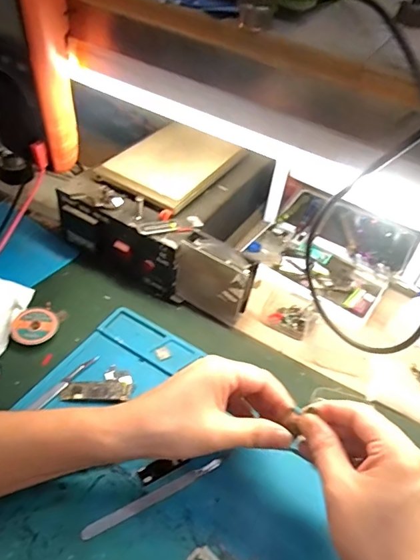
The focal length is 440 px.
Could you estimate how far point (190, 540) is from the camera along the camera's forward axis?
0.338 meters

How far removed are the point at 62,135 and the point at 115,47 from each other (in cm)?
9.1

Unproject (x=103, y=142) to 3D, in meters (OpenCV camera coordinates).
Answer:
(-0.158, -0.204, 0.649)

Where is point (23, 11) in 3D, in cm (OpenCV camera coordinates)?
(-13.4, -19.3, 31.5)

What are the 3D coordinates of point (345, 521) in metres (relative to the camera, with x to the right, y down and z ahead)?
(0.082, 0.145, 0.264)

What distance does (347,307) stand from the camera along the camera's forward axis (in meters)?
0.528

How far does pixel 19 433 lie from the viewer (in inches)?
12.04

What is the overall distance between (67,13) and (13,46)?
0.052m

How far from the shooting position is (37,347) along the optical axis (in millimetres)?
444

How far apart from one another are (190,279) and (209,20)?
0.829 ft

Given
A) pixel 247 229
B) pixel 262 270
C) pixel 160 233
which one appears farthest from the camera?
pixel 247 229

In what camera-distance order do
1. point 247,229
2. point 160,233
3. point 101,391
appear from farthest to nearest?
point 247,229 → point 160,233 → point 101,391

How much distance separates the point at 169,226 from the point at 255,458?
242mm

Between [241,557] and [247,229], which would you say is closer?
[241,557]

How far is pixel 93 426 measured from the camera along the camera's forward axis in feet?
0.996

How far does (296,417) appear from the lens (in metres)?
0.336

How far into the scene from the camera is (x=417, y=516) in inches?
10.04

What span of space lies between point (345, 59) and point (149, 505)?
1.163 feet

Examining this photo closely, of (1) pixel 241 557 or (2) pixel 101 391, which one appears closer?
(1) pixel 241 557

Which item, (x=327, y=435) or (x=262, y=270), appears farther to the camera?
(x=262, y=270)

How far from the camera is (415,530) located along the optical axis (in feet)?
0.826

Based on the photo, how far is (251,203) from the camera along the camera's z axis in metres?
0.598

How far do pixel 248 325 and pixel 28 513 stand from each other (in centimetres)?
27.0
